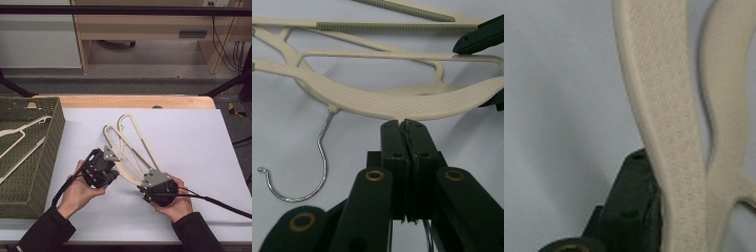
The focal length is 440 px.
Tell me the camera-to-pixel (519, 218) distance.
about 12.0 cm
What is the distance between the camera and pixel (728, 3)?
about 17.2 cm
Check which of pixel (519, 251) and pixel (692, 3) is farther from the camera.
pixel (692, 3)
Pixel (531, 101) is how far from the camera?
about 13.8 cm
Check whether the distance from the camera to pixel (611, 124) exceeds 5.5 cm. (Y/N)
Y
